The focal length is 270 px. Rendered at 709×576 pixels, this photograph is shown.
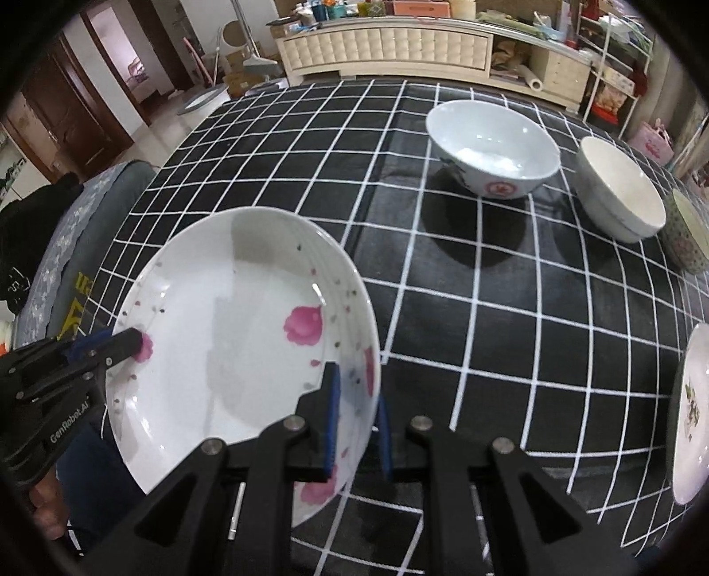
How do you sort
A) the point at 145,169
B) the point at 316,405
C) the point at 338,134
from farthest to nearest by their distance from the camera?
the point at 145,169, the point at 338,134, the point at 316,405

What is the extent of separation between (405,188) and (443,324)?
12.3 cm

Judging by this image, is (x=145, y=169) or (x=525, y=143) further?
(x=145, y=169)

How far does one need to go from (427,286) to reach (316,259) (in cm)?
8.0

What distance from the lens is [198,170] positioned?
0.29 meters

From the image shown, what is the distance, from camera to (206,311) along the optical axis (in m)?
0.16

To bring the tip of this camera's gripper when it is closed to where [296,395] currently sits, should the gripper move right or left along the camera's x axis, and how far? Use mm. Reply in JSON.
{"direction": "left", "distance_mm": 32}

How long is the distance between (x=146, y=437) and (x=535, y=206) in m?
0.35

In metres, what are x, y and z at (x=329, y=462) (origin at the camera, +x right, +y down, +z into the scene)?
(-0.007, 0.045, 0.065)

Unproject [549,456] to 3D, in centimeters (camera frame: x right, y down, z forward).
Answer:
(12.6, 10.1, 12.0)

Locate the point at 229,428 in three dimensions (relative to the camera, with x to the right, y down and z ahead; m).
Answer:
(-0.073, 0.074, 0.132)

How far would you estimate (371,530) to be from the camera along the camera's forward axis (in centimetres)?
12.1

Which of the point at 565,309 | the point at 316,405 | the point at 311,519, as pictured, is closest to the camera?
the point at 316,405

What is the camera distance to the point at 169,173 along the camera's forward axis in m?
0.31

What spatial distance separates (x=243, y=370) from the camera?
0.476 feet

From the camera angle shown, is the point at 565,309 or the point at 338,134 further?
the point at 338,134

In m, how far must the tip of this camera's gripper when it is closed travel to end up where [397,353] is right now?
0.04

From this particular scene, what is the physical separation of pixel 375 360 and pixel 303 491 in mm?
68

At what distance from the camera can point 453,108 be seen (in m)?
0.18

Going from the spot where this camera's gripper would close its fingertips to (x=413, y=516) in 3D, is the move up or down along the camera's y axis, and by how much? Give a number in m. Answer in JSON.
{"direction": "down", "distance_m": 0.093}

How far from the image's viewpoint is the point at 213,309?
0.16m

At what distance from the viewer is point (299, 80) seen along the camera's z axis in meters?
1.24

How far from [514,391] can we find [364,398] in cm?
10.5

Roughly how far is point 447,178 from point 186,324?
0.790 feet

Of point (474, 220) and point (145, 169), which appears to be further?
point (145, 169)

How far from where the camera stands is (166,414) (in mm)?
136

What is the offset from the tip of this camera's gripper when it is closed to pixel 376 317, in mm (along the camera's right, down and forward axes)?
(13, -25, 46)
